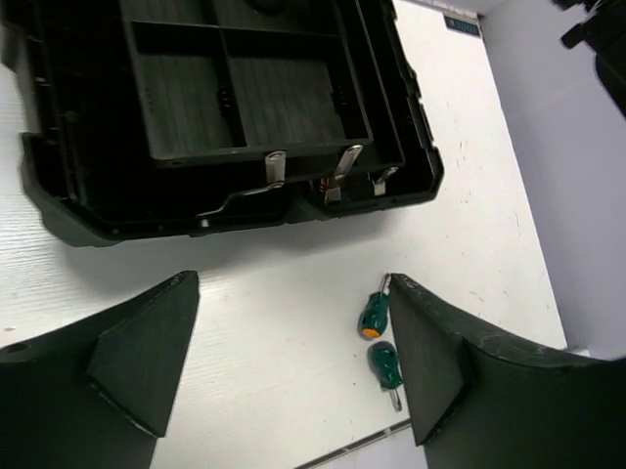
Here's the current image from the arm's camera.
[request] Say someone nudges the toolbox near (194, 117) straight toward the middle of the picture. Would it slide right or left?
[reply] right
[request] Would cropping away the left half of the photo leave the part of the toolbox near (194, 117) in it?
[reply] no
